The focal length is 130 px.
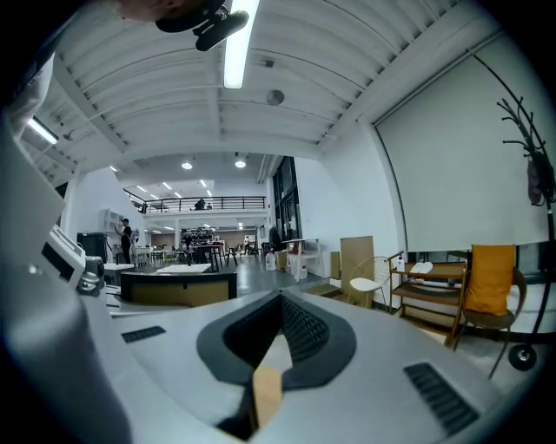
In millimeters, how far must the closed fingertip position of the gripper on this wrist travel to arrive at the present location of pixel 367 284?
1614

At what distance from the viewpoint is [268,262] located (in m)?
3.424

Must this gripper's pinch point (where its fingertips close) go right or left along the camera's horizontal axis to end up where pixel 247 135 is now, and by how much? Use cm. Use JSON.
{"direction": "left", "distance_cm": 56.5}

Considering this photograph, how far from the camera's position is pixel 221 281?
0.178m

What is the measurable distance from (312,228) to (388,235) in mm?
1774

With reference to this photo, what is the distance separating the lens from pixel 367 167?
1.517 meters

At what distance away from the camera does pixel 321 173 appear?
257.1cm

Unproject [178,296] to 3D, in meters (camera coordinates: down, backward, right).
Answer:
(0.091, -0.132, -0.130)

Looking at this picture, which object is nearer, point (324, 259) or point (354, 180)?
point (354, 180)

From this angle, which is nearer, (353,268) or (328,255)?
(353,268)

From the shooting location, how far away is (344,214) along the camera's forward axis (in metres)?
2.021

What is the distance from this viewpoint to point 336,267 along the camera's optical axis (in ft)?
6.948

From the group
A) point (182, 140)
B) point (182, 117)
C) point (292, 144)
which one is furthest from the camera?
point (292, 144)

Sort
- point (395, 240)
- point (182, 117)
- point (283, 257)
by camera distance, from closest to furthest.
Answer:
1. point (395, 240)
2. point (182, 117)
3. point (283, 257)

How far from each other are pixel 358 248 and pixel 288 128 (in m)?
2.247

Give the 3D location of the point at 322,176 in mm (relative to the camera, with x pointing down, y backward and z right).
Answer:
(-993, -2526, 867)

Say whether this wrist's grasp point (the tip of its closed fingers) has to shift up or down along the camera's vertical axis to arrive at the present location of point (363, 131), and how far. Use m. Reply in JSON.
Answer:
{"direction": "up", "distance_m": 1.401}

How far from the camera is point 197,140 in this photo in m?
1.739

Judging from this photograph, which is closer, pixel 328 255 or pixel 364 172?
pixel 364 172

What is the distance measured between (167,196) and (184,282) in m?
6.062

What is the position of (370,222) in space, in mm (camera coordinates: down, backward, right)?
(-34, -1548, 1197)

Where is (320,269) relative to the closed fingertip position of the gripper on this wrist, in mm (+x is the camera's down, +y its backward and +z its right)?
(794, -2278, 768)

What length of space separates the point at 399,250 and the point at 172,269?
271.0cm

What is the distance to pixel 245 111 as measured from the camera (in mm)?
1533

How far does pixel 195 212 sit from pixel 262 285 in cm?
371.5

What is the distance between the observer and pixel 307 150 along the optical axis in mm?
2362

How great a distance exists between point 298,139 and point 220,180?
3407 millimetres
